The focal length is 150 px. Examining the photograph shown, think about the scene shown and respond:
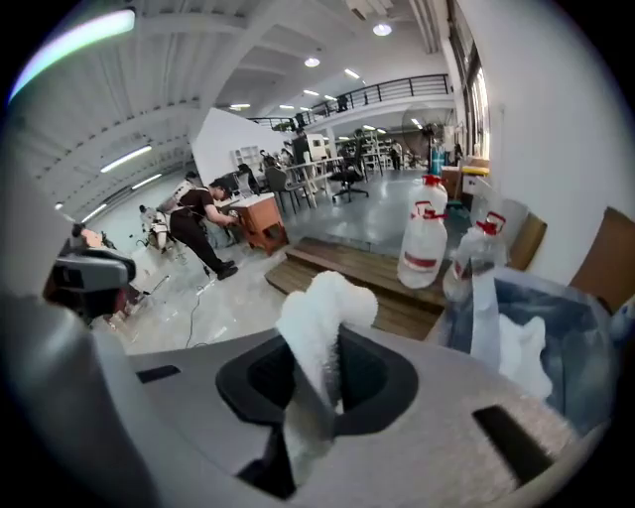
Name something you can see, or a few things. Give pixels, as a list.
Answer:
- towel [322,309]

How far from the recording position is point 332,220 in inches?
77.05

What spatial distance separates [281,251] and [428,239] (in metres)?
1.83

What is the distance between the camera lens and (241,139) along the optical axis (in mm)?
4389

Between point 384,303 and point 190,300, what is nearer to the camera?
point 384,303

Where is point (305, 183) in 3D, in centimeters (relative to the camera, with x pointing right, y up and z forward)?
(-23.4, 117.1, 250.9)

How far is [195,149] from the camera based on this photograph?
322.2 cm

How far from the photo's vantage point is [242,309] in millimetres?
1335

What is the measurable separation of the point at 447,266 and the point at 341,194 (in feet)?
8.03

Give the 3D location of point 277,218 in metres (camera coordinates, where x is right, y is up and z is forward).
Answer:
(-0.577, 0.428, 2.037)

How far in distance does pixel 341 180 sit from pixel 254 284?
2.19 meters

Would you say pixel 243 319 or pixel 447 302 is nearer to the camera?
pixel 447 302

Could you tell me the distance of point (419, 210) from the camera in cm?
76.8

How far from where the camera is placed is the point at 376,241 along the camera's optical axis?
1319 mm

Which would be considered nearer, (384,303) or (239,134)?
(384,303)

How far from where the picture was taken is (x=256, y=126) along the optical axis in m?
4.68

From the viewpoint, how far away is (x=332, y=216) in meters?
2.07

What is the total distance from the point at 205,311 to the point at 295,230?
1483 millimetres
